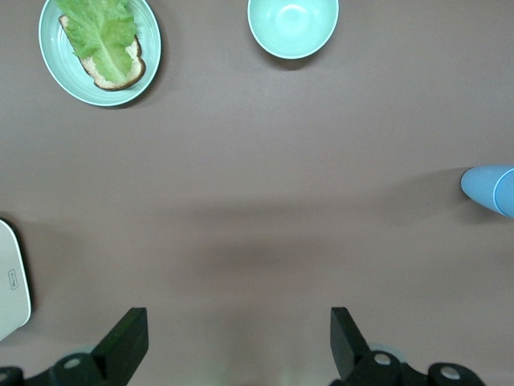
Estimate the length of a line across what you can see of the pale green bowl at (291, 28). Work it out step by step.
Actual size ≈ 12.7 cm
Opposite edges: (250, 29), (333, 29)
Size in the image = 333 − 250 = 83 px
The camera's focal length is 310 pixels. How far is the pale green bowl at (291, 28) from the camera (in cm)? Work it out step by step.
Distance from the camera = focal length × actual size / size in the image = 310 × 12.7 / 83 = 47.4 cm
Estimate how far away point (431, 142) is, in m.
0.544
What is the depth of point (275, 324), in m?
0.621
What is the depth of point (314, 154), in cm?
55.3
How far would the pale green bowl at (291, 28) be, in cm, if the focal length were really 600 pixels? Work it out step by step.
Distance from the camera = focal length × actual size / size in the image = 600 × 12.7 / 83 = 91.8 cm
